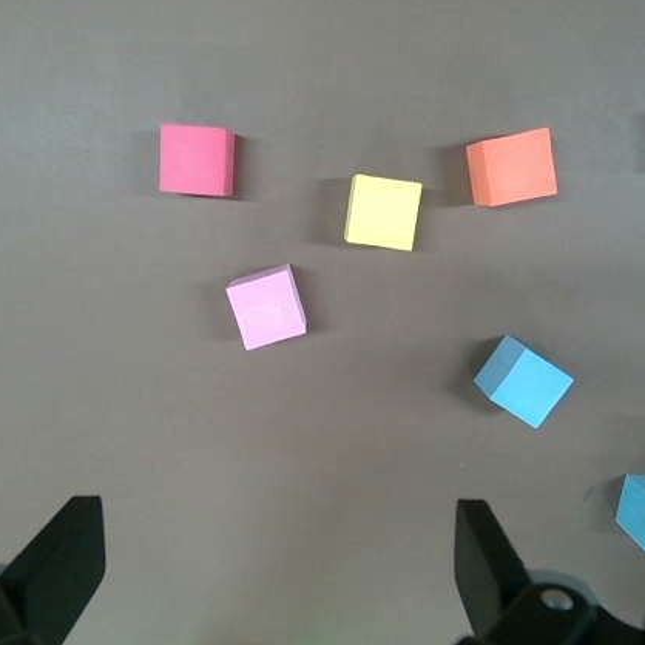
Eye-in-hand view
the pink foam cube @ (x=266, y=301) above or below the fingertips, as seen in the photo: above
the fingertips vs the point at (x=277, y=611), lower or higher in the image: higher
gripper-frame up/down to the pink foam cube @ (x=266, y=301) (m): up: 0.03
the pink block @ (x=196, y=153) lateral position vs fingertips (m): left: 0.10
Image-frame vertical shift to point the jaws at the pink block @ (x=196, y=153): up
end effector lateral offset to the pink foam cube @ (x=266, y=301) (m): left: 0.04
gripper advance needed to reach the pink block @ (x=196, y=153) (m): 0.39
